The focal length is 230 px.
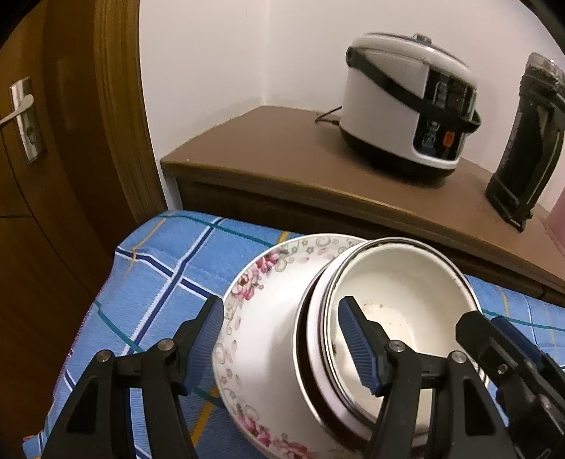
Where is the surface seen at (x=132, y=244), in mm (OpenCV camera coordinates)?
(-183, 16, 233)

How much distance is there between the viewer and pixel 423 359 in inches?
2.60

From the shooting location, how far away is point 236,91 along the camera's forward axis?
0.43 meters

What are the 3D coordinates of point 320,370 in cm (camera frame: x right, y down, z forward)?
(1.5, 5.4, 7.5)

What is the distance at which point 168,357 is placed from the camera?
0.06 meters

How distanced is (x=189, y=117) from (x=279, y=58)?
0.34 m

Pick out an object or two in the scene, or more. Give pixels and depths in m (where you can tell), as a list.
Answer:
- floral-rimmed bowl [262,319]: 0.148 m
- metal handle [14,116]
- blue checked cloth [174,267]: 0.202 m
- brown wooden cabinet [277,160]: 0.294 m
- black upright appliance [525,142]
- white enamel bowl [399,293]: 0.136 m

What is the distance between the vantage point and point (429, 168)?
25.4 cm

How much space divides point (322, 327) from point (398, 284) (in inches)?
3.07

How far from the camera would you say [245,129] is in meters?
0.39

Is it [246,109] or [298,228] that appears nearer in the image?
[298,228]

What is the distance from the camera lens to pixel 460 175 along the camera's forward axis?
35.4 cm

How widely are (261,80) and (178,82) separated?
0.33 m

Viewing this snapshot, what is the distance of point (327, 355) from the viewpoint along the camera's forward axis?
78 millimetres

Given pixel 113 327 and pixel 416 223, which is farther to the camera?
pixel 416 223

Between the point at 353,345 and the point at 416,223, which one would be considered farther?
the point at 416,223

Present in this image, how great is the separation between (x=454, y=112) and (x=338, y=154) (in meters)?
0.19

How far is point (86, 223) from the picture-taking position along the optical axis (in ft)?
1.13
